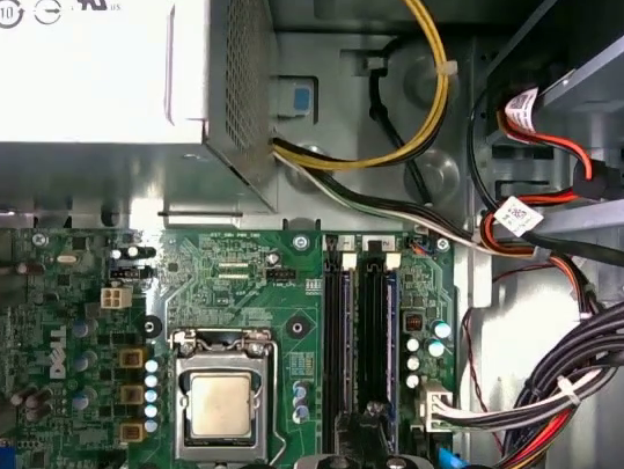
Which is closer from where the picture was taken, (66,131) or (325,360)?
(66,131)

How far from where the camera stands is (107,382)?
0.766 feet

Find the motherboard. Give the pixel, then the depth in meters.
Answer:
[252, 294], 0.235 meters

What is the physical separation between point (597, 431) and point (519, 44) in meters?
0.212

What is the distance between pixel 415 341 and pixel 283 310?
68 mm

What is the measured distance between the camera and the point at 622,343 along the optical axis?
0.166 metres

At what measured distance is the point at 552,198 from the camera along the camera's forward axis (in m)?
0.177

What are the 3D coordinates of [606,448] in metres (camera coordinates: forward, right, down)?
(0.245, 0.166, 0.121)

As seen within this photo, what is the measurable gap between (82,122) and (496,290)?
21.8cm

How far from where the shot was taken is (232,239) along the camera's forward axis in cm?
23.7

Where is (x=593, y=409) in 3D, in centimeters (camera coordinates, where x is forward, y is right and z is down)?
(24.7, 15.9, 9.9)

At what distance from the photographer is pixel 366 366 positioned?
0.225 metres

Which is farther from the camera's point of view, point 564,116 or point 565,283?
point 565,283

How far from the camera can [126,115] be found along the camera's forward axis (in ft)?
0.314

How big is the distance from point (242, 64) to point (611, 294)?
174mm

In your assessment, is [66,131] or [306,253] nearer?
[66,131]

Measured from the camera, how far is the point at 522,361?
24.6 cm

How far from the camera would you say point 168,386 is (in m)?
0.230
